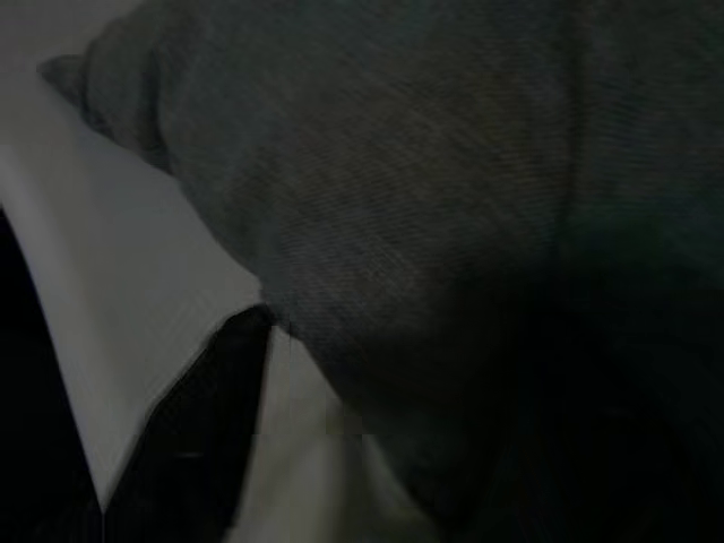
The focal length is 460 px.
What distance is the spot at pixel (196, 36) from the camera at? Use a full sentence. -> The range from the camera to the spot at pixel (196, 36) is 13.1cm.
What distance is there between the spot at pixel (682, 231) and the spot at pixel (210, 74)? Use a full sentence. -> Going straight from the spot at pixel (682, 231) to the spot at pixel (210, 74) covers 12.0cm.
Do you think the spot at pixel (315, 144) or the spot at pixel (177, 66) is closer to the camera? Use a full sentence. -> In this photo, of the spot at pixel (315, 144) and the spot at pixel (177, 66), the one closer to the camera is the spot at pixel (315, 144).
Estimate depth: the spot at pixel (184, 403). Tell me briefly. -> The spot at pixel (184, 403) sits 7.5cm from the camera.
